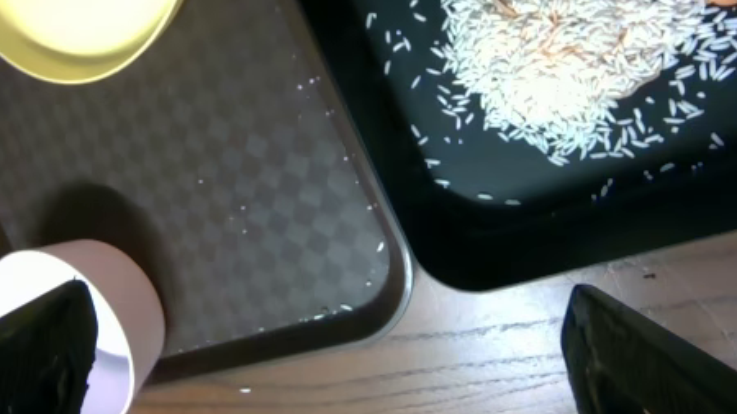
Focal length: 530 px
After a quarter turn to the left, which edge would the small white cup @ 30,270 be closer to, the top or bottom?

Bottom

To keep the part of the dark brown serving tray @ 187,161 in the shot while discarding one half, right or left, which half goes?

Right

